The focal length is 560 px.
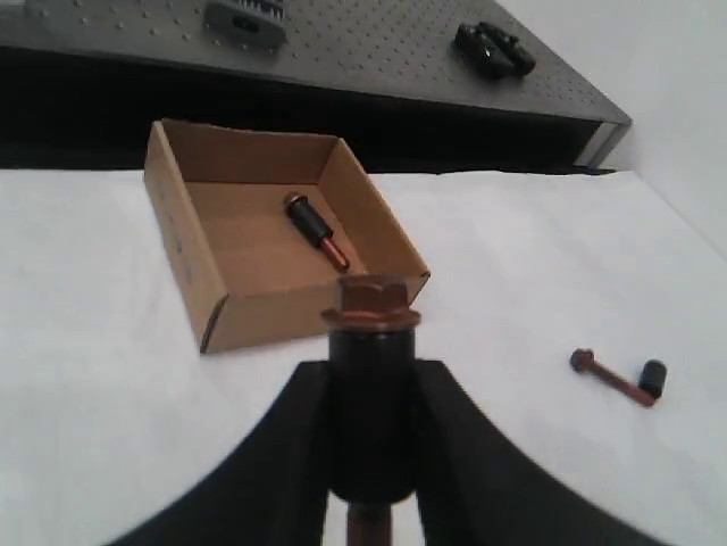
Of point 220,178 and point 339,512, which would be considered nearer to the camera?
point 339,512

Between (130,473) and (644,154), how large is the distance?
78.7 cm

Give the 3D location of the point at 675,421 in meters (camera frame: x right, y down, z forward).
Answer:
(0.241, 0.134, 0.438)

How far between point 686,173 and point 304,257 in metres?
0.610

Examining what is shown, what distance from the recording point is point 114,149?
1.370ft

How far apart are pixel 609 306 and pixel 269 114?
1.165 ft

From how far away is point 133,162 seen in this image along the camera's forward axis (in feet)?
1.345

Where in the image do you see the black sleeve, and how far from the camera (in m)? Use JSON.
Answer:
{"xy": [369, 444], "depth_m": 0.104}

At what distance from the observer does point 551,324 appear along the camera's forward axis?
46.6 cm

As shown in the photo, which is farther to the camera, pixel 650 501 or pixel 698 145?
pixel 698 145

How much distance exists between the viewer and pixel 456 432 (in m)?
0.086

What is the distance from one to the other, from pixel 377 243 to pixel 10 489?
261 mm

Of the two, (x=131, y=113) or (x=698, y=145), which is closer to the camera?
(x=131, y=113)

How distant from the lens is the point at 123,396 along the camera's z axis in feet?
0.914

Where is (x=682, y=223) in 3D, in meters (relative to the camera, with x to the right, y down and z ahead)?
(0.420, -0.033, 0.747)

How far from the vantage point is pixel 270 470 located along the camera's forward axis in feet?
0.250

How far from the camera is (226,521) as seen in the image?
64 mm

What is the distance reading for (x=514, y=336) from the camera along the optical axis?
1.427ft
